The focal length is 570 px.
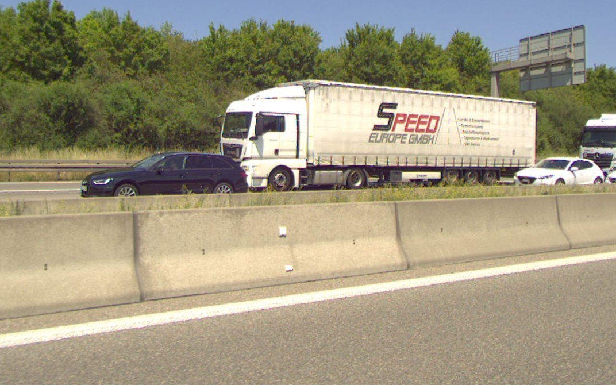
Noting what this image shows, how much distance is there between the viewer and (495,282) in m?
6.69

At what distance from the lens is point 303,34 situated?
50.0 meters

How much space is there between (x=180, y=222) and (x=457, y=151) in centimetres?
2229

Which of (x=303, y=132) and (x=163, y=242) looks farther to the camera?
(x=303, y=132)

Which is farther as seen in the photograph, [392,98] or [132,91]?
[132,91]

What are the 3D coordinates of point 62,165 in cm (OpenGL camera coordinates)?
(-1050, 111, -2335)

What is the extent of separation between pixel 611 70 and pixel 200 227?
81.2m

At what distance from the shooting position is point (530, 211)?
9.29 metres

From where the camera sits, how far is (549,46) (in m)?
37.2

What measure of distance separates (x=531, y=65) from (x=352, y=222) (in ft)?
118

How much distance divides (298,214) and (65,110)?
30.8 metres

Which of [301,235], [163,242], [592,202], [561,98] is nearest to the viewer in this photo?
[163,242]

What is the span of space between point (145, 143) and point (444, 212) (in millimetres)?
30499

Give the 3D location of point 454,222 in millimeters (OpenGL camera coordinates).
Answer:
(2025, -389, -8209)

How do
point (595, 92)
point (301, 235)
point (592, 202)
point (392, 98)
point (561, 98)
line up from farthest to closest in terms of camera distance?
point (595, 92) > point (561, 98) > point (392, 98) > point (592, 202) > point (301, 235)

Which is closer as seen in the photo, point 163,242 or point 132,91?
point 163,242

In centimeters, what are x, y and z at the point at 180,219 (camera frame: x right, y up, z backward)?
(-133, -28, -581)

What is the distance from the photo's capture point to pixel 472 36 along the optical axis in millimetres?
64716

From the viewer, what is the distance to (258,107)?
20251mm

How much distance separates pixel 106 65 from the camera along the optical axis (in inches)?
1586

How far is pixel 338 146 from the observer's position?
22.5 metres

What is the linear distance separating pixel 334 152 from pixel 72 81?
20.9m

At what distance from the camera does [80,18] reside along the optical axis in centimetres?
4498
